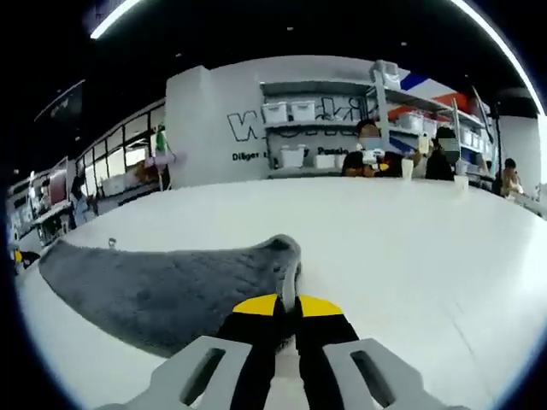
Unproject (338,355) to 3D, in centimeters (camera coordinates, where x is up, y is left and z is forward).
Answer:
(-5.9, -2.3, 5.5)

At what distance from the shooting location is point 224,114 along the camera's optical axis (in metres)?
2.39

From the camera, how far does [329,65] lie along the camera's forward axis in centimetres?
208.1

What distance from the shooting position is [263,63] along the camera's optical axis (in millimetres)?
2110

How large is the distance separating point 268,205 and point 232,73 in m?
2.85

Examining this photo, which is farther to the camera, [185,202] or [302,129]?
[302,129]

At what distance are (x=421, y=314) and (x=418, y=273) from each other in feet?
0.23

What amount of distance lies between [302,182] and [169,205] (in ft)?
2.00

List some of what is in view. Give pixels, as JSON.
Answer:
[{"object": "towel", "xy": [162, 286]}]

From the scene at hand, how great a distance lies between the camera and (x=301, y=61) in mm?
2091

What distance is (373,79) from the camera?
189.4 centimetres

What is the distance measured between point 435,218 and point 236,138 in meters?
2.72

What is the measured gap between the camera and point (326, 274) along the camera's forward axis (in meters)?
0.20

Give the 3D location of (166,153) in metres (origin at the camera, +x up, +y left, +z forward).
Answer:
(0.864, 1.696, 2.114)

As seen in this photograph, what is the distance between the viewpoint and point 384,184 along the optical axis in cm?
72.7

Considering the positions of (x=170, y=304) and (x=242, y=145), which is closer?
(x=170, y=304)

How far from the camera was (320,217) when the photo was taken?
0.38 m

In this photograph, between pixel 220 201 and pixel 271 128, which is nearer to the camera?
pixel 220 201
